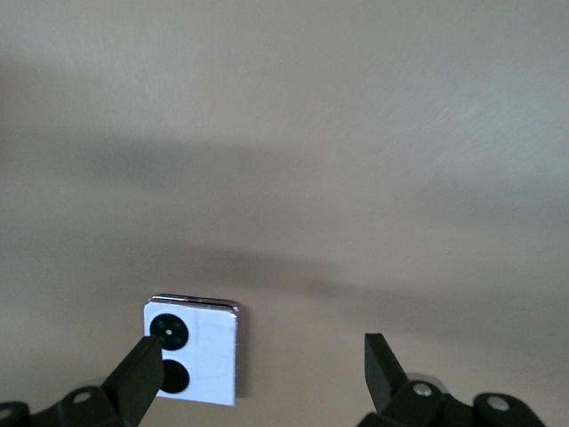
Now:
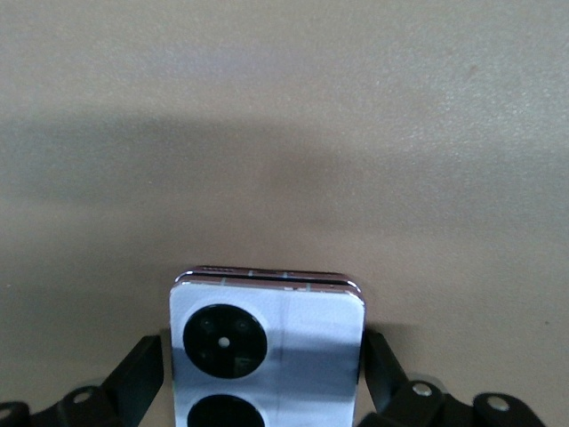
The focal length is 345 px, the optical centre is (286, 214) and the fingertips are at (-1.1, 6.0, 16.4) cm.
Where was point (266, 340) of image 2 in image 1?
[188, 332]
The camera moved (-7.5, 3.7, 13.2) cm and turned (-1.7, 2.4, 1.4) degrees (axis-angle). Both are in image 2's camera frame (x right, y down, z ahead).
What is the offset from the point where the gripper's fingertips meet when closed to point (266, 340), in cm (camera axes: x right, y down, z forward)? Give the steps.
Same point in image 1: (188, 332)
Lens distortion: small
Corrected for the turn = (188, 332) rotated by (1.7, -2.4, -1.4) degrees = (176, 325)
Disparity in x = 176 - 266 = -90 px
Pixels from centre = 176 - 286 = -110 px
Depth = (focal length * move right - pixels from centre * move ahead) / disparity = (345 * (-7.5) - (-110) * 13.2) / (-90) = (-2587.5 - (-1452)) / (-90) = -1135.5 / (-90) = 12.6 cm
Right of the camera = (x - centre x) * depth / focal length = (266 - 286) * 12.6 / 345 = -0.7 cm
Down from the camera = (y - centre y) * depth / focal length = (340 - 214) * 12.6 / 345 = 4.6 cm
From the fingertips = (right, down, depth) - fingertips = (-0.7, 4.6, 12.6) - (-1.1, 6.0, 16.4) = (0.4, -1.4, -3.8) cm
Between the fingers? maybe
